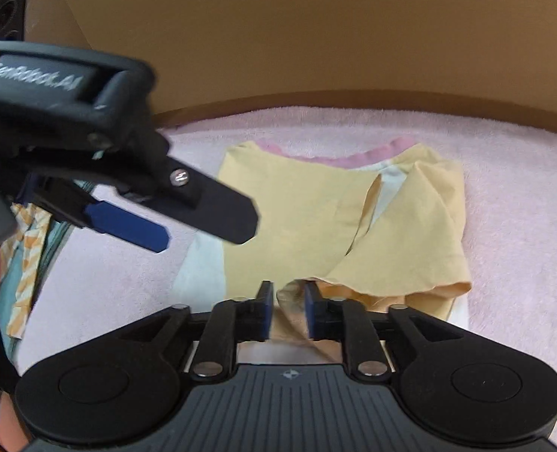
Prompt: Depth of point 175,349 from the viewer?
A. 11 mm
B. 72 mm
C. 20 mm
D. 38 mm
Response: B. 72 mm

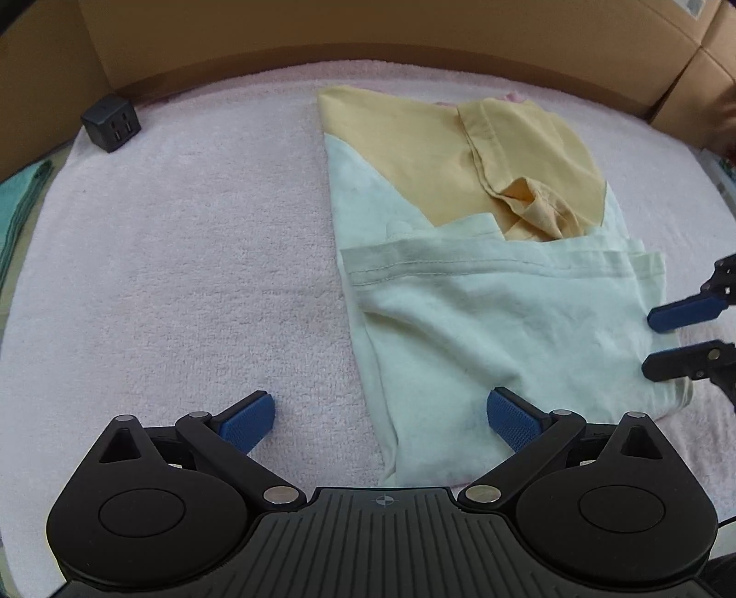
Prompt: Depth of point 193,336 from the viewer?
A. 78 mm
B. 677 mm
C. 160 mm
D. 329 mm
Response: C. 160 mm

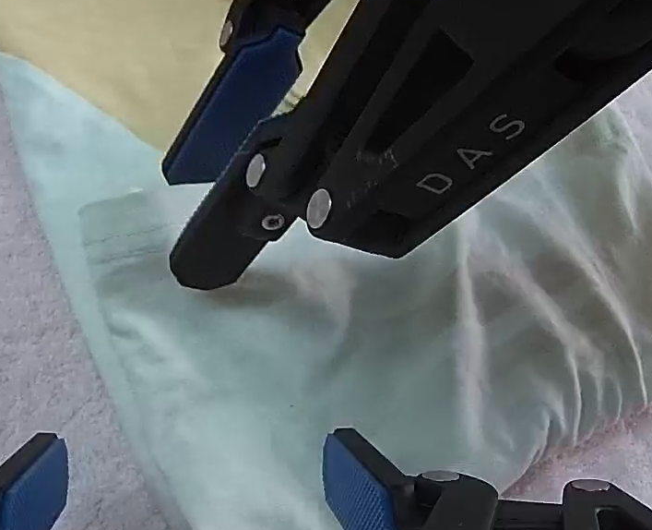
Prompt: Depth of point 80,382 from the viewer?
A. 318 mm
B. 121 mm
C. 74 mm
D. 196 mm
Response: D. 196 mm

